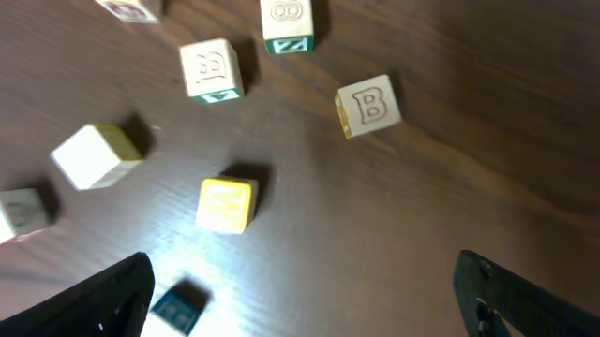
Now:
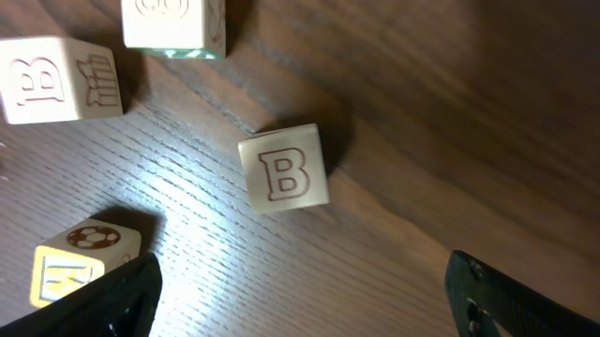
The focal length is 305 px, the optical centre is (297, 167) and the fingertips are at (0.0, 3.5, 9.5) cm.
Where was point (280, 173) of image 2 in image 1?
[367, 104]
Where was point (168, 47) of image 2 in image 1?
[290, 36]
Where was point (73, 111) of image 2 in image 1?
[231, 83]
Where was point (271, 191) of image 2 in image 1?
[363, 117]
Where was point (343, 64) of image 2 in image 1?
[388, 45]
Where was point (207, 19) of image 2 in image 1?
[312, 19]
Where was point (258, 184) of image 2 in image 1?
[354, 114]
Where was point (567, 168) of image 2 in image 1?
[555, 96]
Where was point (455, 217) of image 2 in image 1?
[481, 139]
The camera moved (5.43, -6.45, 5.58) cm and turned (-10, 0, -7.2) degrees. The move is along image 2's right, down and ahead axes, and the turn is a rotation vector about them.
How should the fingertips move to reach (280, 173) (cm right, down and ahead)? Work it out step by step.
In image 1: (367, 104)
Lens distortion: small
With the camera's turn undone = (367, 104) rotated by (10, 0, 7.2) degrees = (382, 56)
Parallax in y = 56 − 173 = -117 px
Pixels from centre = 56 − 167 = -111 px
Depth = (focal length × move down − pixels from centre × move ahead) / parallax = (305 × (-6.45) − (-111) × 5.58) / (-117) = (-1967.25 − (-619.38)) / (-117) = -1347.87 / (-117) = 11.5 cm
Right of the camera = (x − centre x) × depth / focal length = (280 − 297) × 11.5 / 305 = -0.6 cm
Down from the camera = (y − centre y) × depth / focal length = (173 − 167) × 11.5 / 305 = 0.2 cm
From the fingertips = (right, down, depth) − fingertips = (-0.6, 0.2, 11.5) − (0.0, 3.5, 9.5) = (-0.6, -3.3, 2.0) cm
Is that point where the fingertips would close? no
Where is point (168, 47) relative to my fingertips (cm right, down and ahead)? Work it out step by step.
In image 1: (290, 36)
Lens distortion: small
With the camera's turn undone = (290, 36) rotated by (10, 0, 7.2) degrees = (311, -33)
Parallax in x = 311 − 168 = 143 px
Pixels from centre = 311 − 297 = 14 px
Depth = (focal length × move right − pixels from centre × move ahead) / parallax = (305 × 5.43 − 14 × 5.58) / 143 = (1656.15 − 78.12) / 143 = 1578.03 / 143 = 11.0 cm
Right of the camera = (x − centre x) × depth / focal length = (168 − 297) × 11.0 / 305 = -4.7 cm
Down from the camera = (y − centre y) × depth / focal length = (47 − 167) × 11.0 / 305 = -4.3 cm
From the fingertips = (right, down, depth) − fingertips = (-4.7, -4.3, 11.0) − (0.0, 3.5, 9.5) = (-4.7, -7.8, 1.5) cm
Is that point where the fingertips would close? no
